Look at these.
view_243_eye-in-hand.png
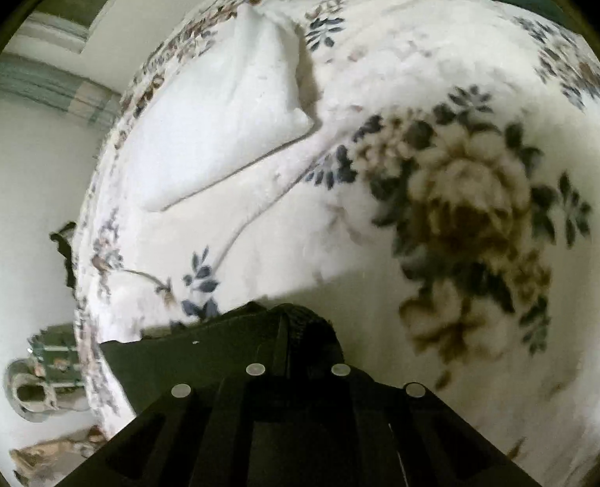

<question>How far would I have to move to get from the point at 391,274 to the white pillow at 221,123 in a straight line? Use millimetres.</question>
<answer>~199 mm</answer>
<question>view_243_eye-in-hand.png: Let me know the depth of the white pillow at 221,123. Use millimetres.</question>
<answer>~205 mm</answer>
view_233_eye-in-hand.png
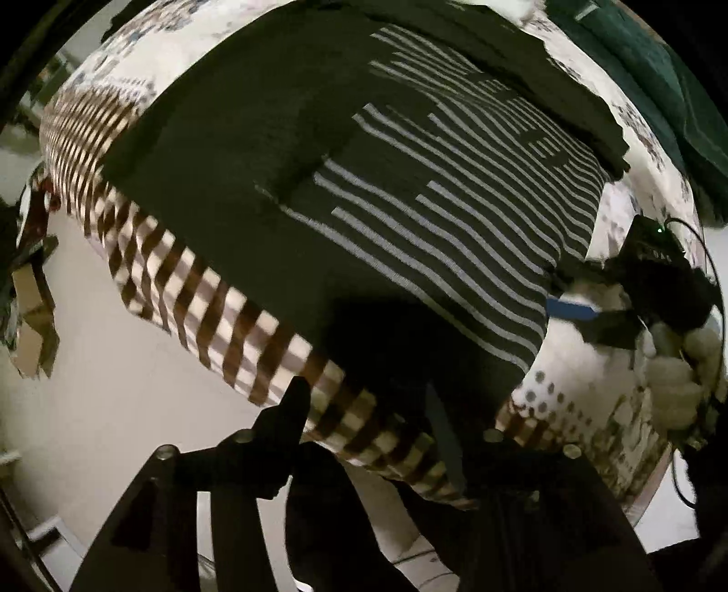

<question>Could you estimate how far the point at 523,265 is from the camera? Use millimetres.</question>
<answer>~200 mm</answer>
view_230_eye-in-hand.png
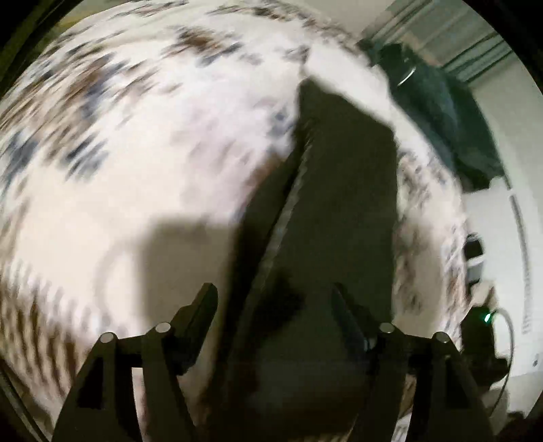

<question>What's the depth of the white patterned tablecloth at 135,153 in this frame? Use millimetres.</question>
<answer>~178 mm</answer>
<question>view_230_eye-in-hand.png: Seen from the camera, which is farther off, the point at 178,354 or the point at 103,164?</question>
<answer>The point at 103,164</answer>
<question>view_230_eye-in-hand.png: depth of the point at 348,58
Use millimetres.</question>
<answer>~403 mm</answer>
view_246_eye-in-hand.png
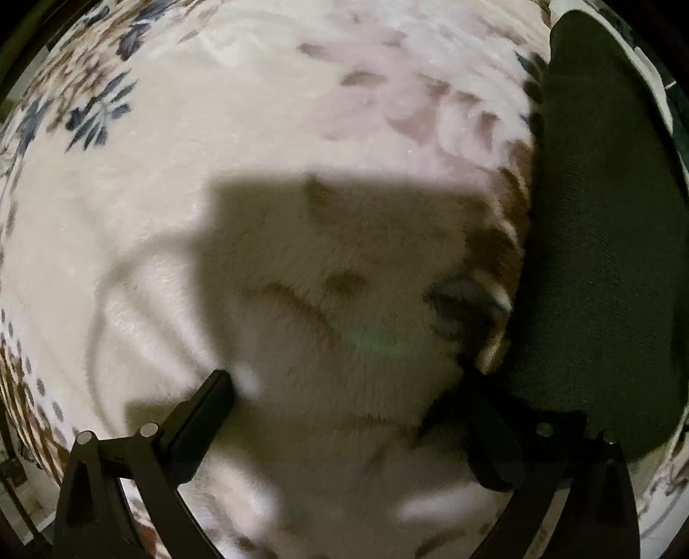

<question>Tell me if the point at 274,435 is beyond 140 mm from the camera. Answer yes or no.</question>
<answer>No</answer>
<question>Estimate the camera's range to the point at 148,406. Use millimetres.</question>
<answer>~75 mm</answer>
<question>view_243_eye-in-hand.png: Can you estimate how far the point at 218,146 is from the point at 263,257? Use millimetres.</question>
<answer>~118 mm</answer>
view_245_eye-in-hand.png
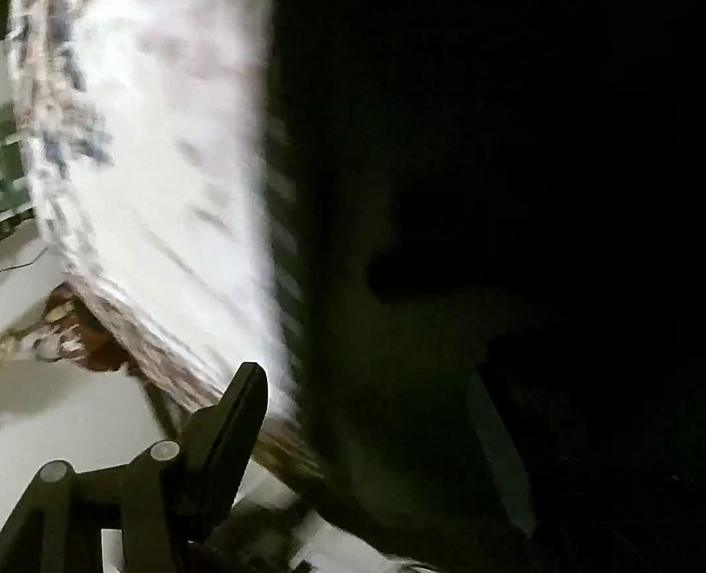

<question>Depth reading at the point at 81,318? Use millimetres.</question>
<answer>~1591 mm</answer>
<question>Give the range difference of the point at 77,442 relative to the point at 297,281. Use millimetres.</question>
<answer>~1899 mm</answer>
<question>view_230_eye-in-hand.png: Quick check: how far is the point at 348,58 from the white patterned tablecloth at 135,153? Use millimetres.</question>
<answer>~570 mm</answer>
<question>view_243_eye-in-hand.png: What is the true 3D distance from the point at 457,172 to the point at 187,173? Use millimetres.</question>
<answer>~257 mm</answer>
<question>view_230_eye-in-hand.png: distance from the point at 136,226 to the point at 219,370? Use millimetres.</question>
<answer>~163 mm</answer>
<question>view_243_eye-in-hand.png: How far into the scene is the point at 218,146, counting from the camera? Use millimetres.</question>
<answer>~214 mm</answer>
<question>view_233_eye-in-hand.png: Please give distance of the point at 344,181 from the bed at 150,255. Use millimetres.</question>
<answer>~153 mm</answer>
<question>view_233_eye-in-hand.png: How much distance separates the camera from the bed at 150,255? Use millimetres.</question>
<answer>~158 mm</answer>
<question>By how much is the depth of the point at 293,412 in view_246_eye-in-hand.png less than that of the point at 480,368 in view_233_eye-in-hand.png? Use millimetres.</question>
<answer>107 mm</answer>
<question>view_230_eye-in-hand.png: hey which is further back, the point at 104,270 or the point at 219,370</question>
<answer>The point at 219,370</answer>
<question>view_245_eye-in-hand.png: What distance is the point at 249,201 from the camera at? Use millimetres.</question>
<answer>~185 mm</answer>
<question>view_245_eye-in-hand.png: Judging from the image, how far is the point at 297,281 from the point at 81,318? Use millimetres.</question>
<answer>~1878 mm</answer>
